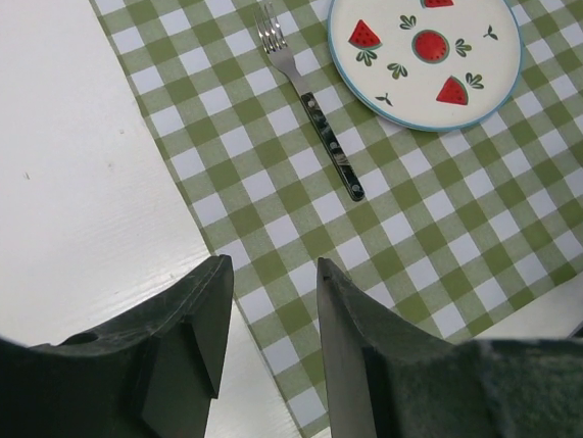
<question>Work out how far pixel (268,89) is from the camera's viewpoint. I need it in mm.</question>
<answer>Somewhere near 395 millimetres.</answer>
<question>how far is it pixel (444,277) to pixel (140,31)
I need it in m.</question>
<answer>approx 0.381 metres</answer>
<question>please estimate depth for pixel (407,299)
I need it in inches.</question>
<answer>Somewhere near 14.5 inches.</answer>
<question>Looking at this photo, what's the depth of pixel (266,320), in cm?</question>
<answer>35.0 centimetres from the camera.</answer>
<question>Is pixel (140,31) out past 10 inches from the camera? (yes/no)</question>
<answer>Yes</answer>
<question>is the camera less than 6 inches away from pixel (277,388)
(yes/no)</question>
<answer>No</answer>
